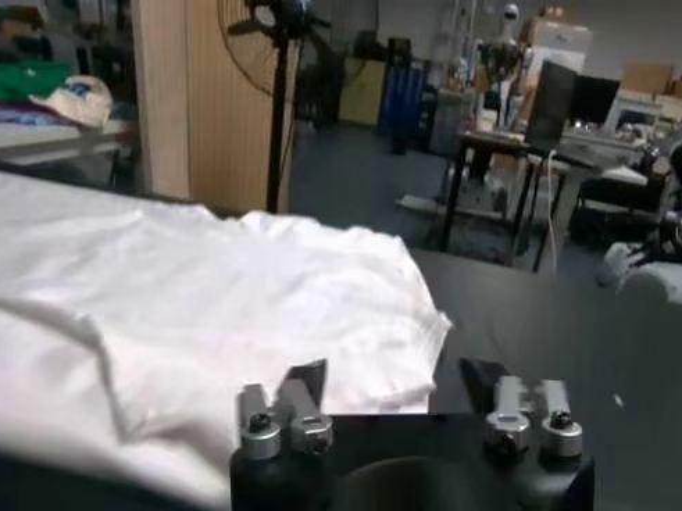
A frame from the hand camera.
Estimate the true distance between pixel (193, 385) and pixel (13, 410). -> Around 9.0 cm.
What is the distance between pixel (143, 150) and pixel (263, 354), measured point to point? -> Looks like 91.4 cm.
How far away does pixel (222, 199) sit from the point where this was shot? -> Estimated at 202.9 cm.
Is pixel (263, 354) located more distant from the camera compared to pixel (256, 178)? -> No.
Which of these is closer to the viewer: pixel (13, 410) or pixel (143, 150)? -> Pixel (13, 410) is closer.
Depth of pixel (193, 385) from the viewer? -> 27.5 cm, roughly.
